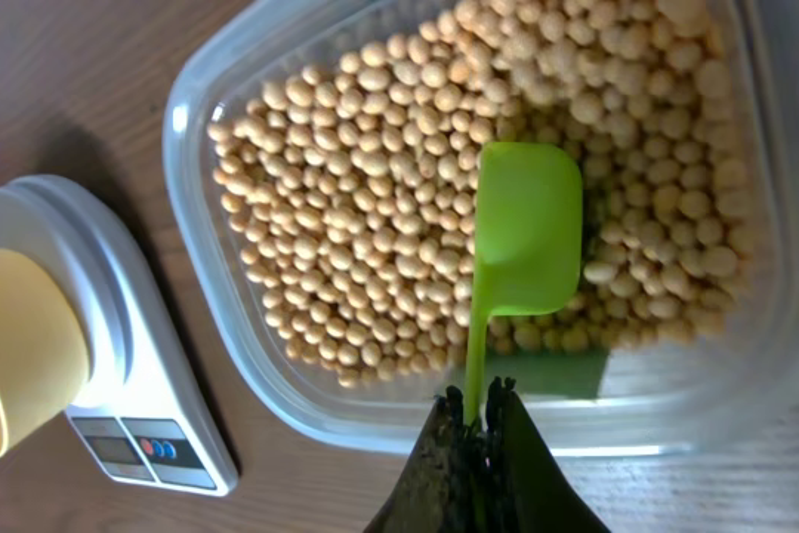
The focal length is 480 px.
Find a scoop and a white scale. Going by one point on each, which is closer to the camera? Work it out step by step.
Scoop: at (530, 176), depth ≈ 10.9 cm
White scale: at (138, 413), depth ≈ 30.1 cm
Compare the depths: 10.9 < 30.1
Answer: scoop
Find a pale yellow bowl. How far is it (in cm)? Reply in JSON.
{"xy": [43, 361], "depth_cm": 24.4}
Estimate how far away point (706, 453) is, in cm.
16.7
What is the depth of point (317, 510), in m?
0.281
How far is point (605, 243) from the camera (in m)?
0.119
